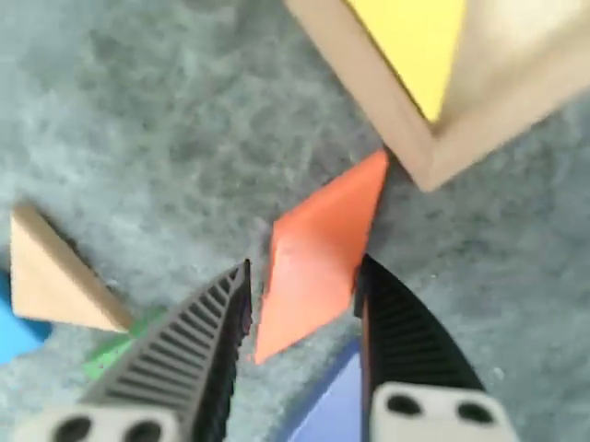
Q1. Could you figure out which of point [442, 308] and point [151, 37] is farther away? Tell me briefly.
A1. Point [442, 308] is the farther one.

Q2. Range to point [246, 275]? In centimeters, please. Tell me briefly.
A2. Maybe 11.8 cm.

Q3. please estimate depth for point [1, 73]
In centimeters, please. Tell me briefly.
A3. It's about 10.6 cm away.

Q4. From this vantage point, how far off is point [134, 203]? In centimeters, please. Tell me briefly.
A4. It's about 12.0 cm away.

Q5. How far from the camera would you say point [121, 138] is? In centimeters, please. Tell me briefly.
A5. About 11.3 cm from the camera.

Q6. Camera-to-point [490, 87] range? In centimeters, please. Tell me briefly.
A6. Depth: 10.3 cm.

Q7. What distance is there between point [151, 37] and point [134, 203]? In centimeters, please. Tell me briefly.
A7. I'd say 4.5 cm.

